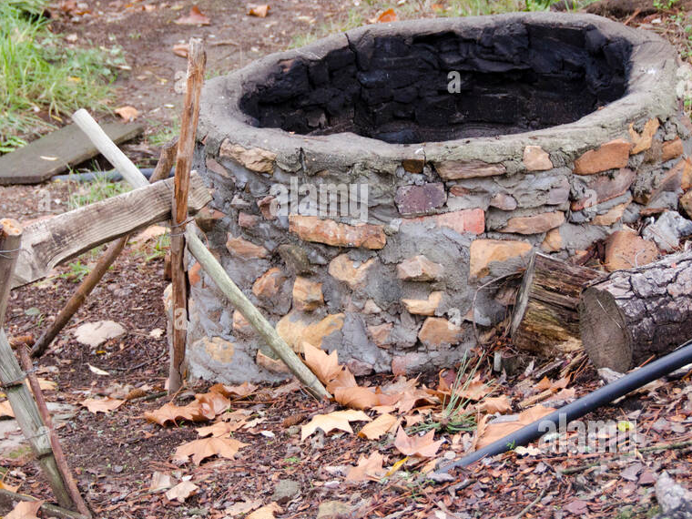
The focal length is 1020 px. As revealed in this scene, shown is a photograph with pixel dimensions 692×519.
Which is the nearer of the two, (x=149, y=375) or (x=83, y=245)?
(x=83, y=245)

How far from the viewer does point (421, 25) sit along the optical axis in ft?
14.8

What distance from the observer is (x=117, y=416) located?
3786mm

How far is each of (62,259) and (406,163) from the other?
3.85ft

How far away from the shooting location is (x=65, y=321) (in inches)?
166

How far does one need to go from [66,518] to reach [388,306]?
1.27 metres

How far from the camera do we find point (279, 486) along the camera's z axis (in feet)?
9.91

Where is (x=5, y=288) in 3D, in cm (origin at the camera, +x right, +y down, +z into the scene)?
(-92, 8, 273)

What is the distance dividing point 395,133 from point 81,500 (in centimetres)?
241

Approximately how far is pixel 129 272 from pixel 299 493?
247 cm

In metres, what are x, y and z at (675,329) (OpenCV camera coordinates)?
(0.98, 0.21, 3.06)

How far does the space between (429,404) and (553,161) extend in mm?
913

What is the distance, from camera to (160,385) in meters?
4.07

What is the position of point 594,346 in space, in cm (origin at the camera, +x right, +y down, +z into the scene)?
(78, 27, 321)

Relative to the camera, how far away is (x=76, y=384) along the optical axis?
166 inches

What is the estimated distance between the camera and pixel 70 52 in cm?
691

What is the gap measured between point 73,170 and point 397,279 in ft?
10.3

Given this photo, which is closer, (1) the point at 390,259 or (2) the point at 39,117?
(1) the point at 390,259

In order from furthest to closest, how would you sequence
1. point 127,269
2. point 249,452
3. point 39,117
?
1. point 39,117
2. point 127,269
3. point 249,452

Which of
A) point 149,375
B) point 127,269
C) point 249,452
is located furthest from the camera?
point 127,269

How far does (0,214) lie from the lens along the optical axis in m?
5.58

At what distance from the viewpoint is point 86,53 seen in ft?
22.6

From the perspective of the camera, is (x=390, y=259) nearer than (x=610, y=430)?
No
